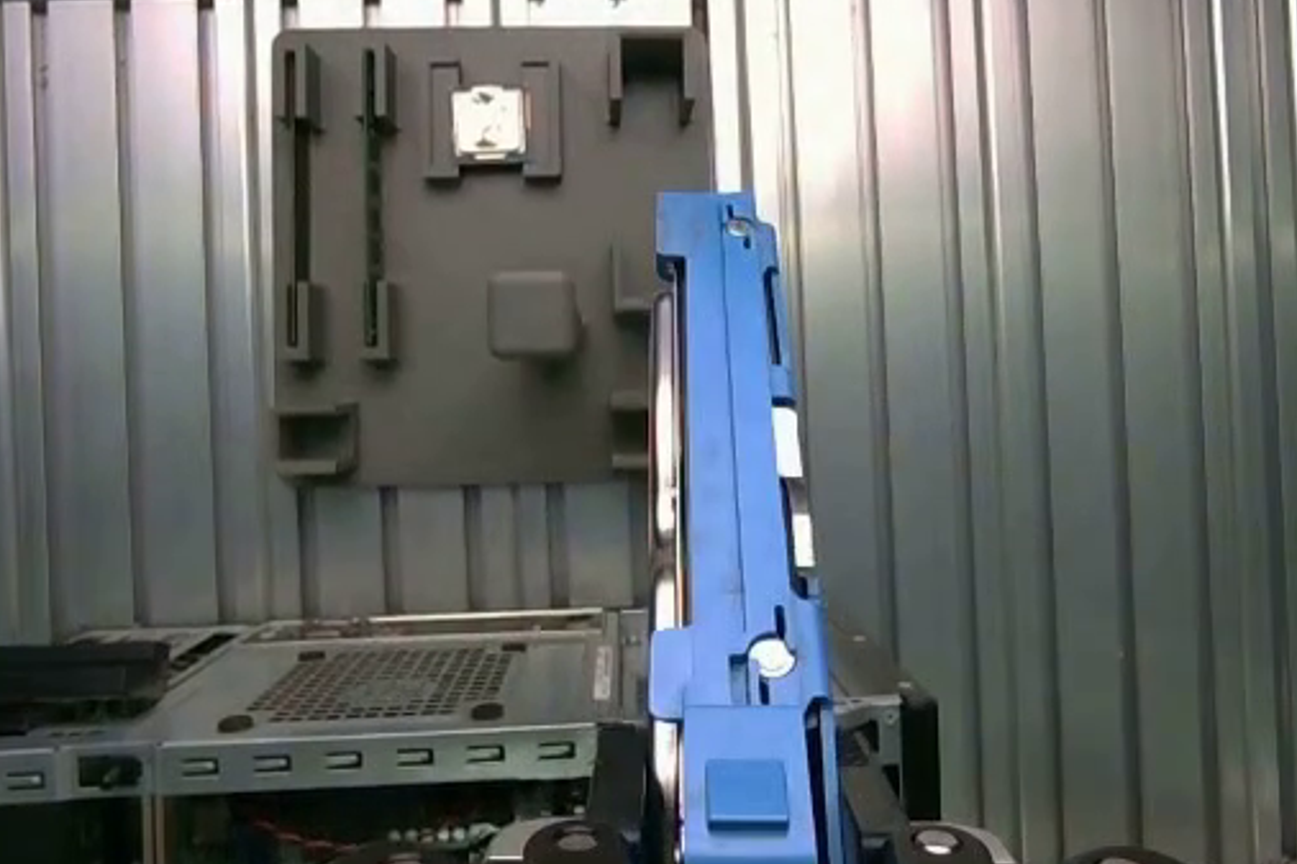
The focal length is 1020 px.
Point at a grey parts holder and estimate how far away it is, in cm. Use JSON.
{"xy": [472, 178], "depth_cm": 47.7}
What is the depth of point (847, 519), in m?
0.494
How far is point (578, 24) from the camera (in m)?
0.491
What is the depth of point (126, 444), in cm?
48.2
